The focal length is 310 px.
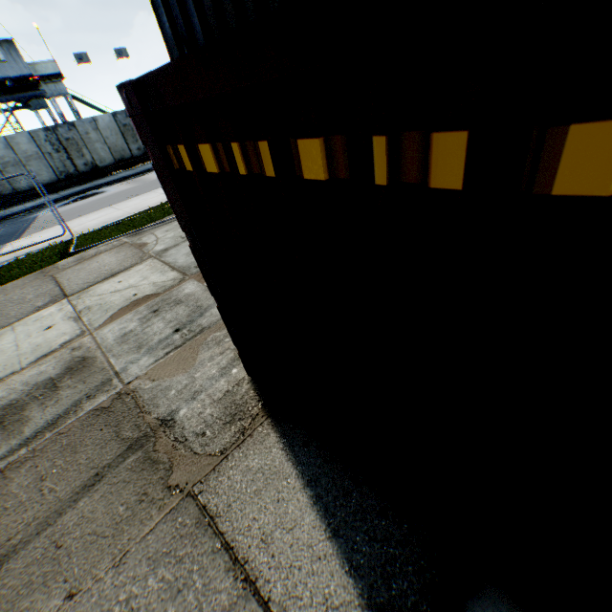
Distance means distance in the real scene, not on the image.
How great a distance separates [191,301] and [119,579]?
12.9ft

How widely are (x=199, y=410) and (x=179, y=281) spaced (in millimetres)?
3516

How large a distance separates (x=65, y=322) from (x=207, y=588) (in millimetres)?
5549

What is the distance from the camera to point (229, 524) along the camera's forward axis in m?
2.55

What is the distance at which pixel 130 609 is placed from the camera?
2.23m

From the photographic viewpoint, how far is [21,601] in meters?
2.40

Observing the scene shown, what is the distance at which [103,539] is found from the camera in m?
2.64

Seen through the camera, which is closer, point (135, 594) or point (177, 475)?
point (135, 594)

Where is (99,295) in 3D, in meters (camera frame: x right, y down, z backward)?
(-4.38, -0.23, -6.50)

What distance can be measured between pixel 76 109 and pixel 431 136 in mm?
31656

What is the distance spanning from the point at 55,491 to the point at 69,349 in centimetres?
270

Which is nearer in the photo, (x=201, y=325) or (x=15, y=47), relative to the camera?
(x=201, y=325)

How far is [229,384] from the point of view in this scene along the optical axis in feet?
12.4

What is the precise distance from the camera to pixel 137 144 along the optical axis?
2219 cm

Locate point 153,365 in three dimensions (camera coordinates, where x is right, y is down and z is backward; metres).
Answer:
(-2.17, 0.85, -4.34)

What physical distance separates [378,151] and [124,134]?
26.8m

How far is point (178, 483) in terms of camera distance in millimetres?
2914

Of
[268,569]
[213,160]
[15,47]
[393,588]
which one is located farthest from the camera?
[15,47]

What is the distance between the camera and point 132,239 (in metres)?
9.09

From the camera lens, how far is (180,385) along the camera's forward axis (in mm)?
3934

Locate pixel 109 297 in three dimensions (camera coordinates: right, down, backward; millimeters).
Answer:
(-4054, -168, -6312)

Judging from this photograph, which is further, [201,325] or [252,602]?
[201,325]

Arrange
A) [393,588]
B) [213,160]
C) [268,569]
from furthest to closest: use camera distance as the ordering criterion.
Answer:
[268,569] > [393,588] > [213,160]
